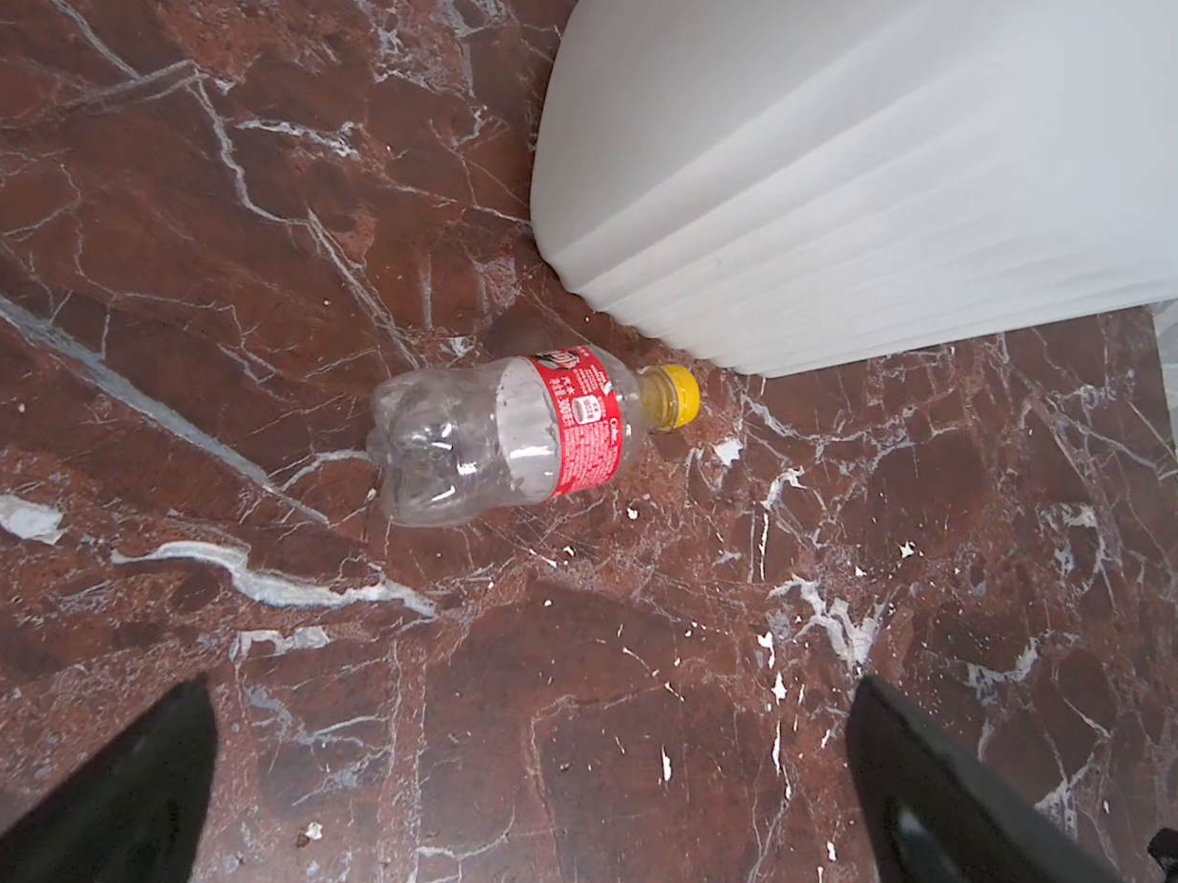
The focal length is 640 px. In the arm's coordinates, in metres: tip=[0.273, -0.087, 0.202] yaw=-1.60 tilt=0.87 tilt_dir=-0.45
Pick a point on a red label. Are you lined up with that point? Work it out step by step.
Red label: at (580, 390)
Where the gripper would land if it went straight down: (318, 629)
Offset right in the picture ≈ 0.088 m
Offset up in the picture ≈ 0.089 m
Picture right, in the arm's axes = (cos(yaw), sin(yaw)) = (cos(-1.60), sin(-1.60)) = (-0.029, -1.000)
Picture up, in the arm's axes = (-sin(yaw), cos(yaw)) = (1.000, -0.029)
Move = offset right · picture right + offset up · picture up = 0.088 · (-0.029, -1.000) + 0.089 · (1.000, -0.029) = (0.086, -0.091) m
New position = tip + move = (0.273, -0.087) + (0.086, -0.091) = (0.359, -0.178) m
Distance to move = √(0.086² + (-0.091)²) = 0.125 m
Lined up (within 0.02 m)? 0.125 ≥ 0.02, so no
